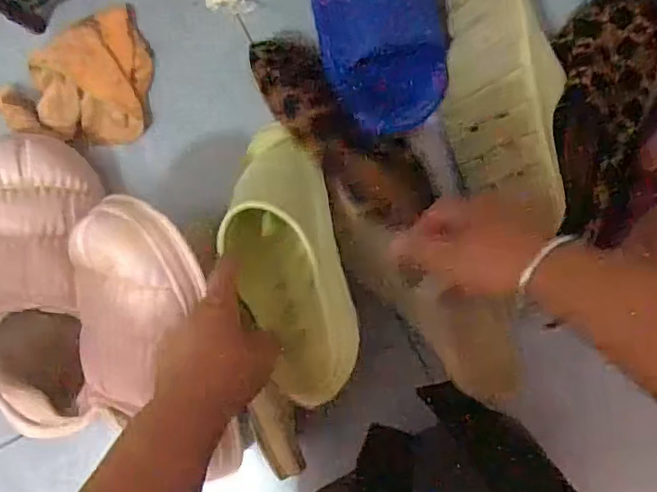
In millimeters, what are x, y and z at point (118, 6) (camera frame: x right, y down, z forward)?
(-203, -231, 590)

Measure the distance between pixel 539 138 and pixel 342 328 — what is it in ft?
0.741

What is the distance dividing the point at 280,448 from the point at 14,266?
0.908 ft

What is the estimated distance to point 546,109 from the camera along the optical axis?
491 mm

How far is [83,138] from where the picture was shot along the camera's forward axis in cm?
60.0

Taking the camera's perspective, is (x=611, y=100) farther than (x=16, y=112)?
No

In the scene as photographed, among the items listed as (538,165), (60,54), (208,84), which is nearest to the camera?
(538,165)

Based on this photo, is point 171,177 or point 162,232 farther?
point 171,177

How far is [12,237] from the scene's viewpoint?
0.525 m

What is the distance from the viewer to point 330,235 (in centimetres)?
47.9

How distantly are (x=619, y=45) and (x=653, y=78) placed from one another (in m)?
0.040

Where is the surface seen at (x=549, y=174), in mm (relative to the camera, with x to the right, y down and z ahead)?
(181, -58, 492)

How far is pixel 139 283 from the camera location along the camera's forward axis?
0.442m

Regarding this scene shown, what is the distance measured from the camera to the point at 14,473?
608mm

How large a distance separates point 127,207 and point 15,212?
0.148 m

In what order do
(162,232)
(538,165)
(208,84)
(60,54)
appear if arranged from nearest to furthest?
(162,232) < (538,165) < (60,54) < (208,84)

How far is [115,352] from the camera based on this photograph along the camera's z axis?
1.557 ft

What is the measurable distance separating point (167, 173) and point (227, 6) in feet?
0.581

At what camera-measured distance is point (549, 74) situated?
1.617 feet

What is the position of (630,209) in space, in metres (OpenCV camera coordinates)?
(0.254, -0.031, 0.504)

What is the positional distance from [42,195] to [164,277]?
17.9cm

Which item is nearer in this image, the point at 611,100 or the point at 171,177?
the point at 611,100

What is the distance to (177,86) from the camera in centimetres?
62.2
